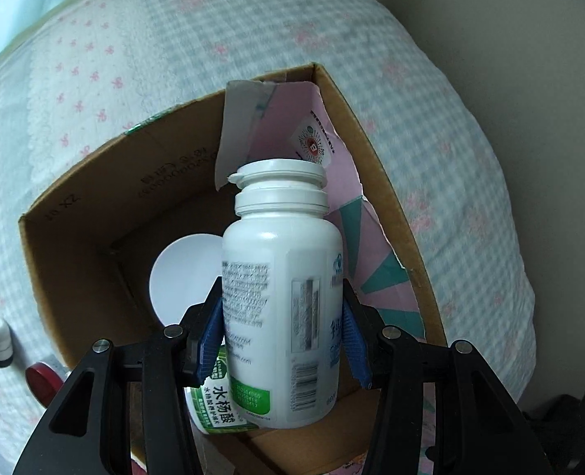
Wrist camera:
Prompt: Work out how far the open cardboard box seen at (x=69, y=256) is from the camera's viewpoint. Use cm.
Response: 10.5 cm

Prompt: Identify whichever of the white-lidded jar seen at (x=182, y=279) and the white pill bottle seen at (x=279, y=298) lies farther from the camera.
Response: the white-lidded jar

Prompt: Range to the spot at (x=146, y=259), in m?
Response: 0.168 m

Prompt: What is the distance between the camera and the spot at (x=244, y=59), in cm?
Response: 19.9 cm

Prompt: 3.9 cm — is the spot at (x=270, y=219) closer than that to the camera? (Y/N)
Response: N

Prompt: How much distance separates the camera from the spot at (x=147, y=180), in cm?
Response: 12.0 cm

